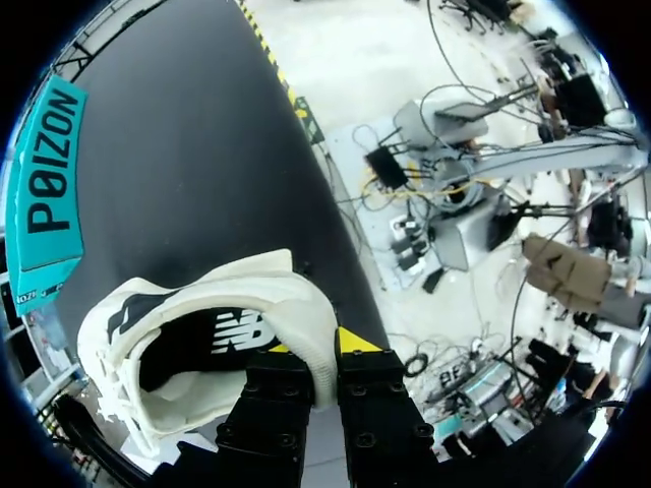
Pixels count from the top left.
<question>Tell me if pixel (320, 395) is farther away than pixel (439, 327).</question>
<answer>No</answer>
<question>how far between pixel (273, 303) and pixel (480, 295)
Give it in meters. Tell me briefly.</question>
<answer>Roughly 1.574 m.</answer>
<question>For this image, is the camera closer to pixel (243, 183) or not, when compared with pixel (273, 303)?</question>
<answer>No</answer>
<question>Pixel (452, 153) or pixel (480, 295), farther from camera? Tell me briefly.</question>
<answer>The more distant is pixel (480, 295).</answer>
<question>What is the distance between the camera and pixel (505, 232)? Give it in meters. Tell me briefly.</question>
<answer>It's about 0.650 m away.</answer>
